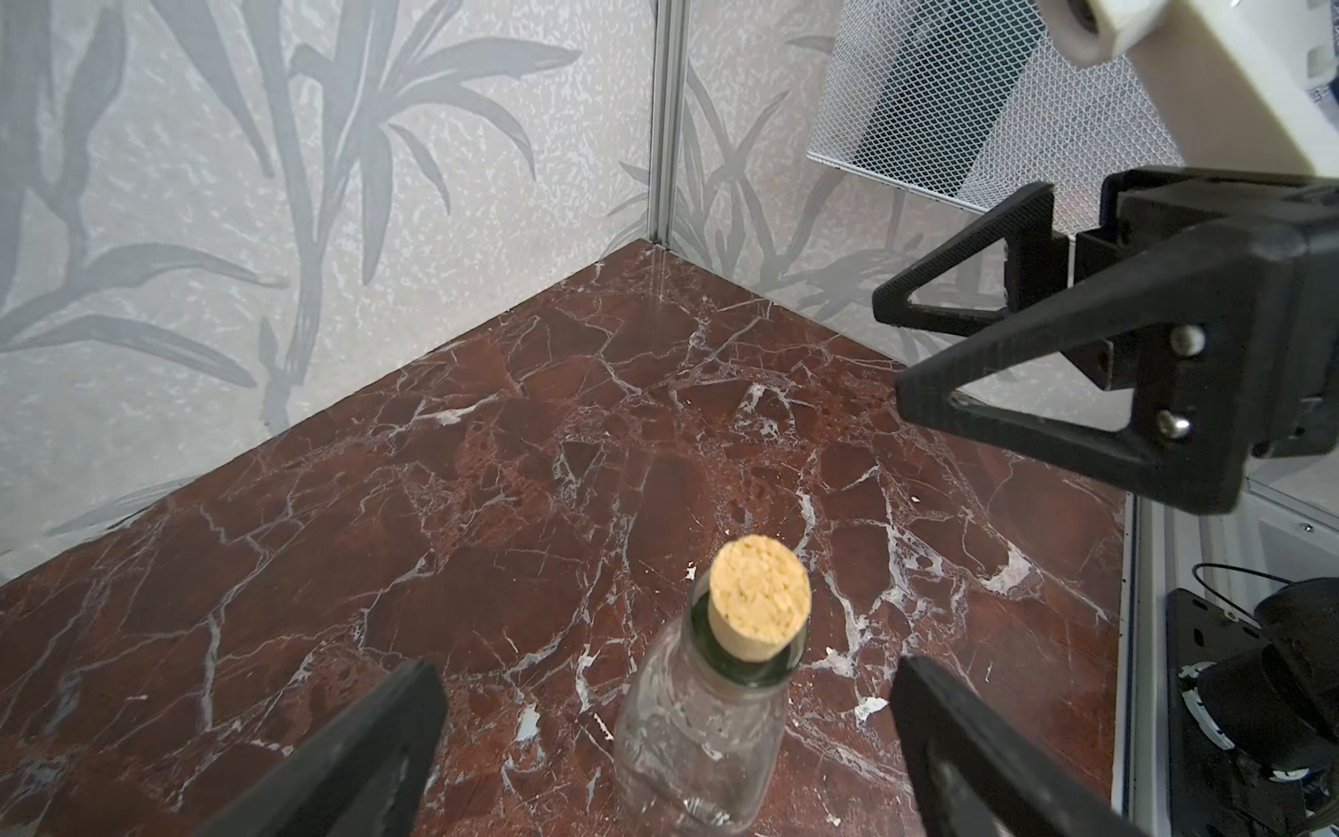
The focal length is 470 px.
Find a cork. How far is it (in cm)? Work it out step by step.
Location: (760, 579)
Opposite edges: (710, 597), (811, 599)
Size in pixels = √((811 - 710)² + (599 - 597)²) = 101 px
Real size ≈ 2.2 cm
Depth = focal length · real size / size in pixels = 470 · 2.2 / 101 = 10.2 cm
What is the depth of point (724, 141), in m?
0.704
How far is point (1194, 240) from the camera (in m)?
0.113
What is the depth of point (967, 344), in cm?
14.1
